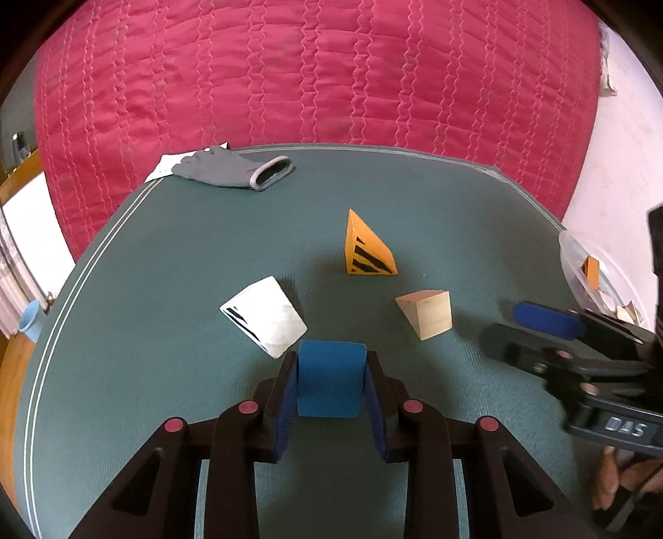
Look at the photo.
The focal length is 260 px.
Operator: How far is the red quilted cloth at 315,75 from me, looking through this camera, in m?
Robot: ~0.351 m
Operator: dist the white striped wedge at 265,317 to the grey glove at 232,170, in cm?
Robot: ~25.0 cm
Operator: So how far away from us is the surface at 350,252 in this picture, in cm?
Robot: ~18.2 cm
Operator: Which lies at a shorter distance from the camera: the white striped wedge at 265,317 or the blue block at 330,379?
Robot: the blue block
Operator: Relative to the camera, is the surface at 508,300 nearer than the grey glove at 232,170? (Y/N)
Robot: Y
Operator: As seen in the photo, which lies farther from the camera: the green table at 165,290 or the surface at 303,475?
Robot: the green table at 165,290
